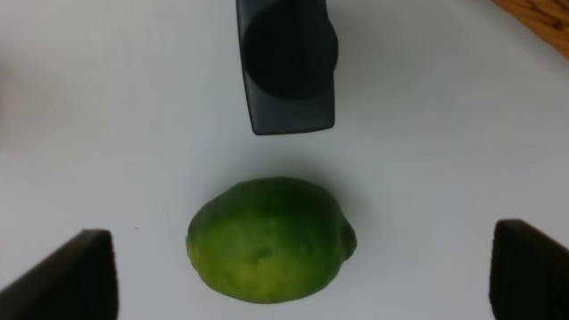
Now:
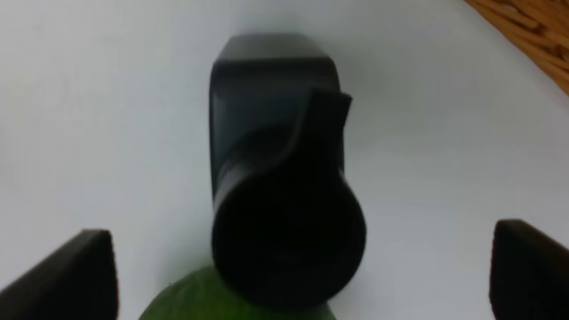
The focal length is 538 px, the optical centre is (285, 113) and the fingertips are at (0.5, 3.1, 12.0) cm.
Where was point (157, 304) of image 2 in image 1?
[202, 208]
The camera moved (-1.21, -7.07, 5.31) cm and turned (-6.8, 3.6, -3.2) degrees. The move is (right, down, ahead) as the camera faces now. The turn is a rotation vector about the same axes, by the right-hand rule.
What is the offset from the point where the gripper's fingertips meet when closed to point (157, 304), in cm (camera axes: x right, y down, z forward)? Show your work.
In image 1: (202, 208)
Lens distortion: small
With the camera's turn undone = (202, 208) rotated by (6.8, -3.6, 3.2) degrees = (165, 138)
Parallax in y = 138 - 304 = -166 px
Pixels from centre = 138 - 113 = 25 px
Depth = (focal length * move down - pixels from centre * move ahead) / parallax = (538 * (-7.07) - 25 * 5.31) / (-166) = (-3803.66 - 132.75) / (-166) = -3936.41 / (-166) = 23.7 cm
Right of the camera = (x - centre x) * depth / focal length = (157 - 285) * 23.7 / 538 = -5.6 cm
Down from the camera = (y - centre y) * depth / focal length = (304 - 113) * 23.7 / 538 = 8.4 cm
Offset = (right, down, depth) - fingertips = (-5.6, 8.4, 23.7) - (0.5, 3.1, 12.0) = (-6.1, 5.3, 11.7) cm
Would the fingertips close on that exact spot? no
